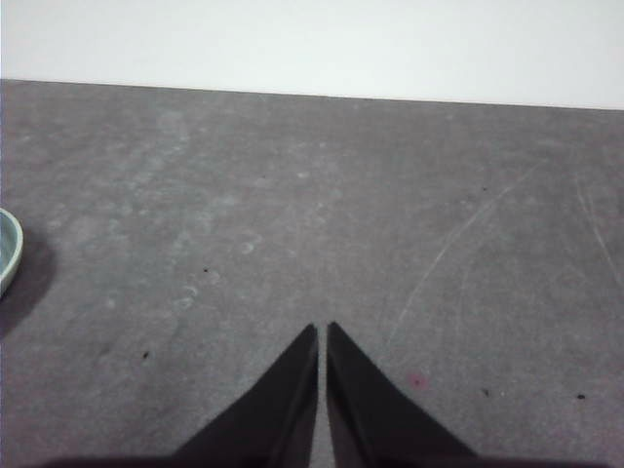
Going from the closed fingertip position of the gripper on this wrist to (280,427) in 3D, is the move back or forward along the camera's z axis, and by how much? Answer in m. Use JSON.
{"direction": "back", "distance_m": 0.049}

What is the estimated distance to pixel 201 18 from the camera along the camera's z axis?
0.635 m

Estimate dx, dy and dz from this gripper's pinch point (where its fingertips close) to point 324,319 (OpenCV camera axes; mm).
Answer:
(2, 27, 165)

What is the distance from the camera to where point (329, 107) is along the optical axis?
64.4 centimetres

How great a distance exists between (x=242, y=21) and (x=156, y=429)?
0.577 m

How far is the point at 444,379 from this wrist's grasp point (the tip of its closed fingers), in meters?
0.156

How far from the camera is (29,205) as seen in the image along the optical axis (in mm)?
394

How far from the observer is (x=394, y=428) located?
0.073 meters

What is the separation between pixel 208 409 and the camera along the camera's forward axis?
0.232m

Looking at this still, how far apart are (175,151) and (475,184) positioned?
0.330 meters

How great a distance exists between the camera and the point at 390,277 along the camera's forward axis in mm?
326

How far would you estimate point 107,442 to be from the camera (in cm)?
21.5

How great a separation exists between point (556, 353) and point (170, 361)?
0.761 ft

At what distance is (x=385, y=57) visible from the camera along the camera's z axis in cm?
64.9

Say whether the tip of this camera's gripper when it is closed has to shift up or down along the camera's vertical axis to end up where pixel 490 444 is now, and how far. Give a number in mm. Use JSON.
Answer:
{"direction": "down", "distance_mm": 76}

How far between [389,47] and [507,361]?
1.683 feet

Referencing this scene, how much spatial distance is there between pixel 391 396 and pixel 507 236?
32.8cm

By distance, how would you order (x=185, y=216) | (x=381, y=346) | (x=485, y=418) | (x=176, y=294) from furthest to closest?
1. (x=185, y=216)
2. (x=176, y=294)
3. (x=381, y=346)
4. (x=485, y=418)

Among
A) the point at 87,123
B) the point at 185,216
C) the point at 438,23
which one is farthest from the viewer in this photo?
the point at 438,23

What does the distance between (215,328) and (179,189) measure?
7.53 inches

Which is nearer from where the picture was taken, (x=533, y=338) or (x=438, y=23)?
(x=533, y=338)

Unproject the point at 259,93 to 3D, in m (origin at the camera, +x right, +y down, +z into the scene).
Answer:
(-0.094, -0.218, 0.687)

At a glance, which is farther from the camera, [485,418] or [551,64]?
[551,64]

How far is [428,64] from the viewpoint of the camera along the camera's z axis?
0.652 metres

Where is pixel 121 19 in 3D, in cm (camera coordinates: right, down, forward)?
(-28.8, -31.1, 64.1)

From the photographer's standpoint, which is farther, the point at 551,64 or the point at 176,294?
the point at 551,64

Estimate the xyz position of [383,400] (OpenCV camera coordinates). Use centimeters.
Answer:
(1.2, 3.1, 8.1)
